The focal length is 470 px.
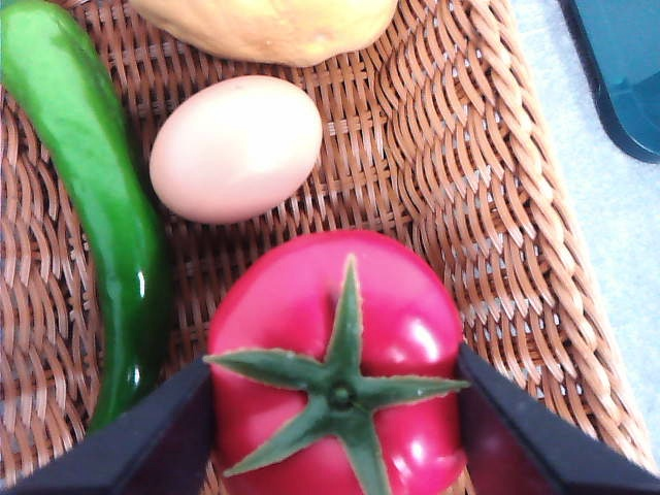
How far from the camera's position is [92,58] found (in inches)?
6.25

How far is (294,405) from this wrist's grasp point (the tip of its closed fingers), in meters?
0.019

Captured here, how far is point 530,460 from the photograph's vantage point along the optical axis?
0.080m

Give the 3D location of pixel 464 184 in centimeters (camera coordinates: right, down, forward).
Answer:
(4.3, -2.2, 15.8)

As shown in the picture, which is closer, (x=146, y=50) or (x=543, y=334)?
(x=543, y=334)

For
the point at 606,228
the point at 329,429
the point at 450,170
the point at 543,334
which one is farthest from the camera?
the point at 606,228

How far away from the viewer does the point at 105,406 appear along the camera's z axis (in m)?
0.148

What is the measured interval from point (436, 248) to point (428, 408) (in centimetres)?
7.5

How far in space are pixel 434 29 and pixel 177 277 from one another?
0.126 m

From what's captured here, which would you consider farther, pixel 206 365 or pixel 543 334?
pixel 543 334

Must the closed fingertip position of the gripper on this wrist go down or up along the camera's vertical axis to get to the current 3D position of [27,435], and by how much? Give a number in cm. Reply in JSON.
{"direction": "down", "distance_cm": 2.9}

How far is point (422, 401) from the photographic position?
11.1 cm

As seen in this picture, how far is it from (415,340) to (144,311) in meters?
0.090

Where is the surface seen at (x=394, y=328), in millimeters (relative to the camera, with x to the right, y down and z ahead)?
(13, 19, 111)

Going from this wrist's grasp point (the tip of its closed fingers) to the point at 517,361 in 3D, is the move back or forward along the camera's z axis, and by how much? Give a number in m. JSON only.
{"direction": "forward", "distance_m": 0.027}

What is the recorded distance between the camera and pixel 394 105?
0.606ft

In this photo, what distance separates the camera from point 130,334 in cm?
14.9

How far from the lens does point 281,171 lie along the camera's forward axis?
0.154 metres

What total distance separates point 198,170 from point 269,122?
27mm

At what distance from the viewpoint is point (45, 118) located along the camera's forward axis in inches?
5.87

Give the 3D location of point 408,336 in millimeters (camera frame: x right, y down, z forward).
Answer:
(17, 21, 111)

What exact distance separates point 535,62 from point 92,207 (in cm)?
19.2

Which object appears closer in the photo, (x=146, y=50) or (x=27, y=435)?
(x=27, y=435)

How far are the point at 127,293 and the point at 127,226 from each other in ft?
0.070

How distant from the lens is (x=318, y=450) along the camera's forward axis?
0.109 m

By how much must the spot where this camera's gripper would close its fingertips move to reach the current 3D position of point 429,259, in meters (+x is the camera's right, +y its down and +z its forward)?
(0.034, -0.025, 0.057)

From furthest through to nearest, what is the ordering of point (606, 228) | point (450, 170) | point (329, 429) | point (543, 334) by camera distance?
1. point (606, 228)
2. point (450, 170)
3. point (543, 334)
4. point (329, 429)
